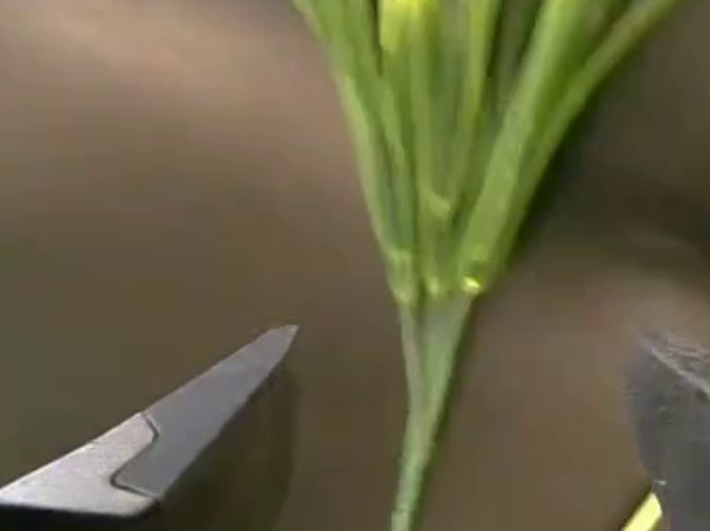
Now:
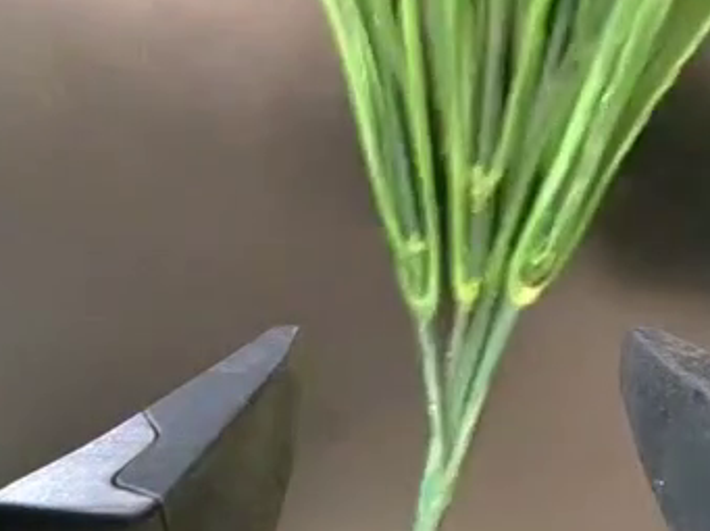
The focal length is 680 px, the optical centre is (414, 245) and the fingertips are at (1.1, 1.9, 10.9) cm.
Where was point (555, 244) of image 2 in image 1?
[489, 247]
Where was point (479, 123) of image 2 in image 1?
[445, 163]
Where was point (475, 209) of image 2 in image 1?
[441, 227]
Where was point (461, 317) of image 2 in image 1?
[432, 306]
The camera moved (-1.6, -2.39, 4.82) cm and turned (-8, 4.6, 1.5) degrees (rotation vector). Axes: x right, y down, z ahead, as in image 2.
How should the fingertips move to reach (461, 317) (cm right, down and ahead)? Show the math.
In image 1: (432, 306)
Lens distortion: small
Corrected for the turn = (432, 306) rotated by (8, -4.6, -1.5) degrees = (378, 211)
Parallax in y = 211 - 317 = -106 px
Pixels from centre = 211 - 245 = -34 px
Depth = (focal length × move down - pixels from centre × move ahead) / parallax = (680 × (-2.39) - (-34) × 4.82) / (-106) = (-1625.2 - (-163.88)) / (-106) = -1461.32 / (-106) = 13.8 cm
Right of the camera = (x - centre x) × depth / focal length = (461 - 414) × 13.8 / 680 = 1.0 cm
Down from the camera = (y - centre y) × depth / focal length = (317 - 245) × 13.8 / 680 = 1.5 cm
From the fingertips = (right, down, depth) - fingertips = (1.0, 1.5, 13.8) - (1.1, 1.9, 10.9) = (-0.1, -0.4, 2.9) cm
If I closed now, would that point be between the fingertips? no
